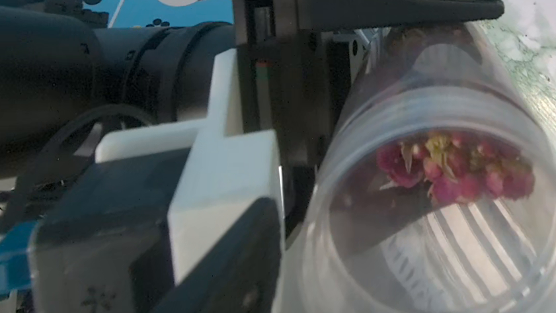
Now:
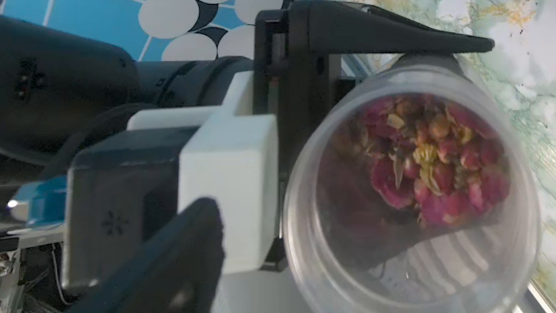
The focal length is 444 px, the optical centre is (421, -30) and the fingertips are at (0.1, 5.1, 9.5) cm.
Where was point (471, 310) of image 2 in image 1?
out of view
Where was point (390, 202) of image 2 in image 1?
[399, 183]
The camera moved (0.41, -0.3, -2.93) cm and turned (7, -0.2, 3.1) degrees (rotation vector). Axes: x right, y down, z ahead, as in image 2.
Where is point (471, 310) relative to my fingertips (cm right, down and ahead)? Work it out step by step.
Match in image 1: out of view, so can't triangulate
Depth ≈ 11.3 cm
Right of the camera ≈ 1.2 cm
Down from the camera ≈ 8.1 cm
From the fingertips = (right, down, depth) − fingertips = (1.2, 8.1, 11.3) − (0.1, 5.1, 9.5) = (1.1, 3.0, 1.8) cm
Is that point where the fingertips would close? no
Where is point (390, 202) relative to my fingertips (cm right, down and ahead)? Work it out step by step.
Match in image 1: (399, 183)
Lens distortion: small
Without the rotation = (399, 183) rotated by (-7, 0.2, -3.1) degrees = (413, 255)
Disparity in y = 255 − 202 = 53 px
Pixels from centre = 255 − (-30) = 285 px
Depth = (focal length × move down − pixels from centre × move ahead) ÷ disparity = (444 × (-0.3) − 285 × (-2.93)) ÷ 53 = (-133.2 − (-835.05)) ÷ 53 = 701.85 ÷ 53 = 13.2 cm
Right of the camera ≈ -0.9 cm
Down from the camera ≈ 6.5 cm
From the fingertips = (right, down, depth) − fingertips = (-0.9, 6.5, 13.2) − (0.1, 5.1, 9.5) = (-1.0, 1.4, 3.7) cm
Is that point where the fingertips would close? no
